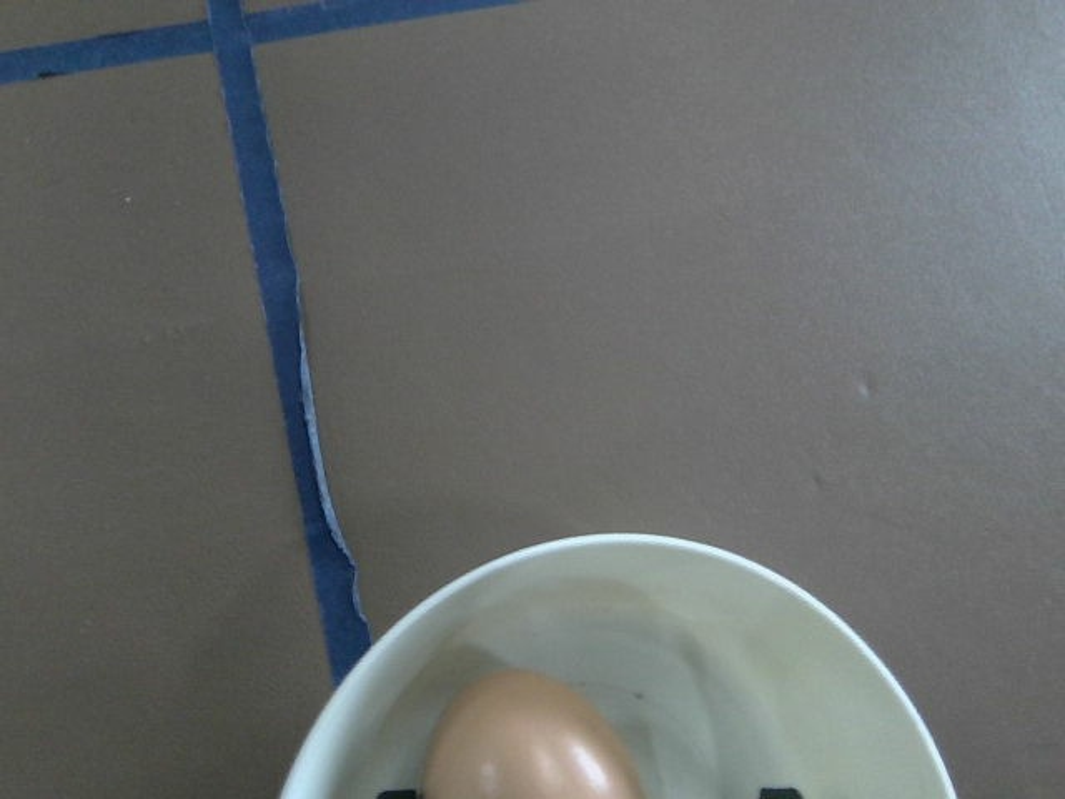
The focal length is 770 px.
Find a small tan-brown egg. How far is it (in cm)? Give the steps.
Pixel: (520, 736)
Endpoints: (435, 734), (614, 734)
Size in the image = 614 − 435 = 179 px
Real size ≈ 3.8 cm
Distance = focal length × real size / size in the image = 770 × 3.8 / 179 = 16.3 cm
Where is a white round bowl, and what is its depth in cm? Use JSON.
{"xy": [738, 689], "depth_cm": 17.5}
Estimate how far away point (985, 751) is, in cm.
18.5
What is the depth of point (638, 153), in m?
0.215
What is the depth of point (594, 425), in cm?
19.5
